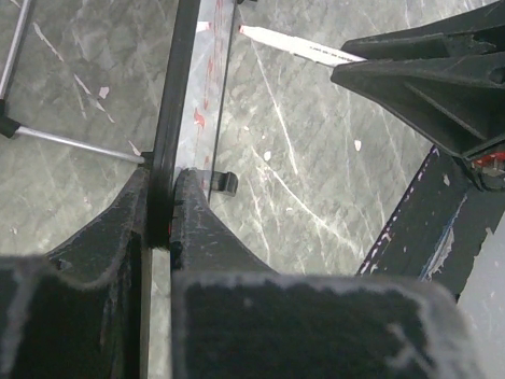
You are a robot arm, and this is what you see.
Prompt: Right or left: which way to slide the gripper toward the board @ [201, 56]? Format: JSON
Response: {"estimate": "right"}

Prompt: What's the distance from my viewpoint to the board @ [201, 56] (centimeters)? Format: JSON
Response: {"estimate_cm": 16.0}

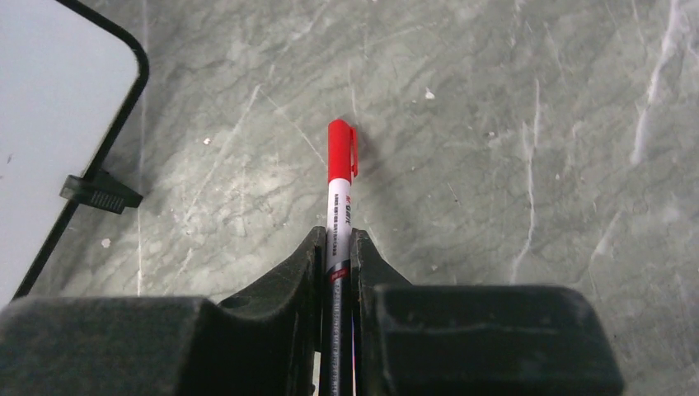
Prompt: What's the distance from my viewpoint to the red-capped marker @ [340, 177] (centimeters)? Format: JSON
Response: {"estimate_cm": 16.6}

